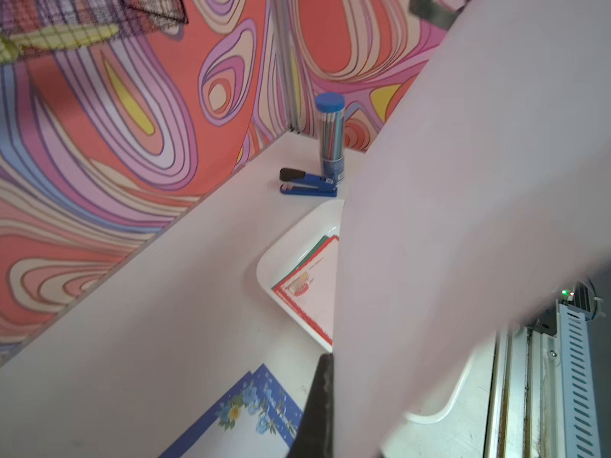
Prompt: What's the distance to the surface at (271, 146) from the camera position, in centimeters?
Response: 86.4

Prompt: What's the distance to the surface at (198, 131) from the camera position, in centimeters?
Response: 69.2

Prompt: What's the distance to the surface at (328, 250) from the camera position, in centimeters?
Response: 54.6

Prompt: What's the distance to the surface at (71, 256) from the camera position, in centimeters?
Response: 54.6

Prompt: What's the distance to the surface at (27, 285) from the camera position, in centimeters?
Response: 50.6

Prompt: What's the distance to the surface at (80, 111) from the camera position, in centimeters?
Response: 49.2

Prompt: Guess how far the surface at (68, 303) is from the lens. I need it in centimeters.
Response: 56.7

